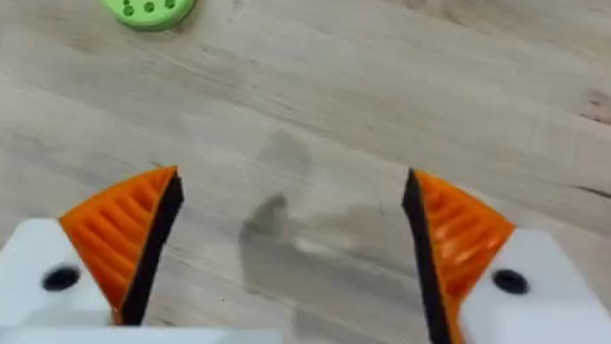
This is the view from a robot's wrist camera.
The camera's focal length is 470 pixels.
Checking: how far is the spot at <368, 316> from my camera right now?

around 408 mm

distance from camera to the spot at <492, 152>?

around 416 mm

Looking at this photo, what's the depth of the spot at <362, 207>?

around 414 mm

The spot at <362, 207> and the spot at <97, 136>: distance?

around 250 mm

